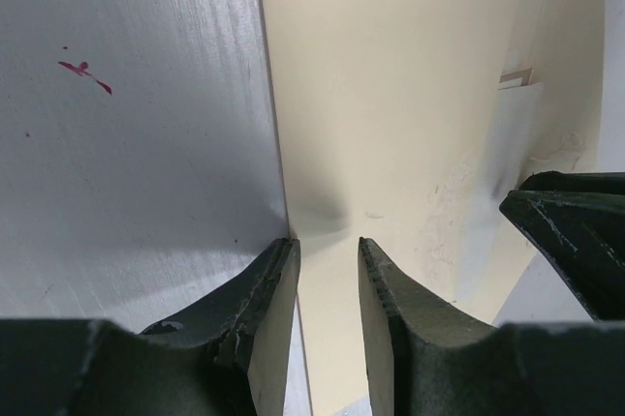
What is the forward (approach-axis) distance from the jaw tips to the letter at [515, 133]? 60 mm
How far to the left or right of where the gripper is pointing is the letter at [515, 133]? 84 mm to the right
